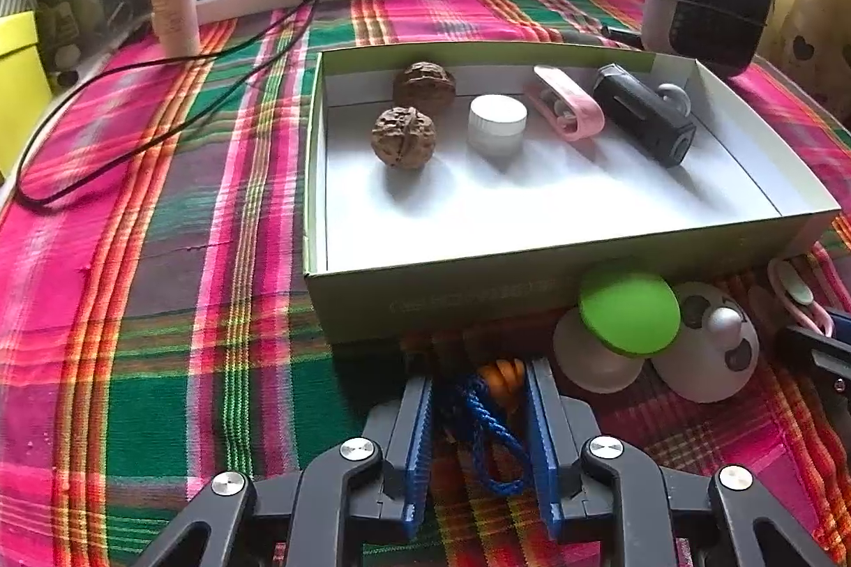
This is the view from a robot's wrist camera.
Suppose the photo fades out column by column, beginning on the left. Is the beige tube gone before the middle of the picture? yes
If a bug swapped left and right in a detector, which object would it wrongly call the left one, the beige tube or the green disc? the green disc
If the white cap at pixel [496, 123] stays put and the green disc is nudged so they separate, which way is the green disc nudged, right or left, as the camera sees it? right
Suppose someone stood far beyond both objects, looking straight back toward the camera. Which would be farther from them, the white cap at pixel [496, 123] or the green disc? the green disc
